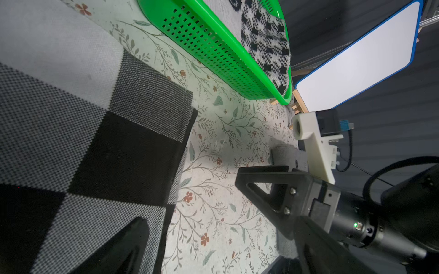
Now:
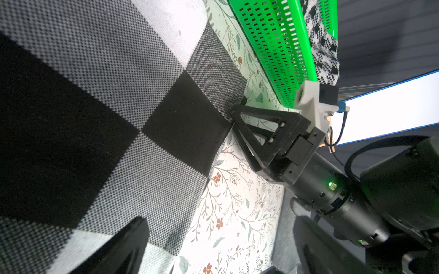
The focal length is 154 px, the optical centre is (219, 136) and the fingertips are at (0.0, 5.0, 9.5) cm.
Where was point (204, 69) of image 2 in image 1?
[133, 101]
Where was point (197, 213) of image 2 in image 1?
[173, 240]
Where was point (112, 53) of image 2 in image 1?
[3, 129]
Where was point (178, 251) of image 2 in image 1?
out of view
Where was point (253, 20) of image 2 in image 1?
[180, 32]
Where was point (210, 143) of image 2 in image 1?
[163, 171]
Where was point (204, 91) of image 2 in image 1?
[140, 122]
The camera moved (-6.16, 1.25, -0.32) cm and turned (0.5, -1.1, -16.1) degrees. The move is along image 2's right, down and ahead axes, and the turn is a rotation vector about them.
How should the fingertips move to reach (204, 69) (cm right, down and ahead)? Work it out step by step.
In image 1: (133, 101)
Lens distortion: small
Corrected for the turn = (133, 101) rotated by (-0.5, 1.1, 16.1) degrees = (150, 81)
Shift in x = 150 - 204 = -54 px
Pixels from centre = 150 - 219 = -69 px
Depth = (focal length * move right - pixels from centre * move ahead) / shift = (154 * (-6.16) - (-69) * (-0.32)) / (-54) = (-948.64 - 22.08) / (-54) = -970.72 / (-54) = 18.0 cm
Right of the camera ~ -1.8 cm
Down from the camera ~ -7.4 cm
Offset = (right, down, depth) - fingertips = (-1.8, -7.4, 18.0) - (0.0, 5.0, 9.5) = (-1.8, -12.4, 8.5) cm
Would the fingertips close on that exact spot? no
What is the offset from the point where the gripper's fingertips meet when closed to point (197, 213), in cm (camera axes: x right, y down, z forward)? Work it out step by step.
In image 1: (173, 240)
Lens distortion: small
Corrected for the turn = (173, 240) rotated by (-0.5, 1.1, 16.1) degrees = (149, 225)
Shift in x = 149 - 197 = -48 px
Pixels from centre = 149 - 219 = -70 px
Depth = (focal length * move right - pixels from centre * move ahead) / shift = (154 * (-6.16) - (-70) * (-0.32)) / (-48) = (-948.64 - 22.4) / (-48) = -971.04 / (-48) = 20.2 cm
Right of the camera ~ -2.8 cm
Down from the camera ~ 9.5 cm
Offset = (right, down, depth) - fingertips = (-2.8, 9.5, 20.2) - (0.0, 5.0, 9.5) = (-2.8, 4.5, 10.7) cm
Would the fingertips close on that exact spot? no
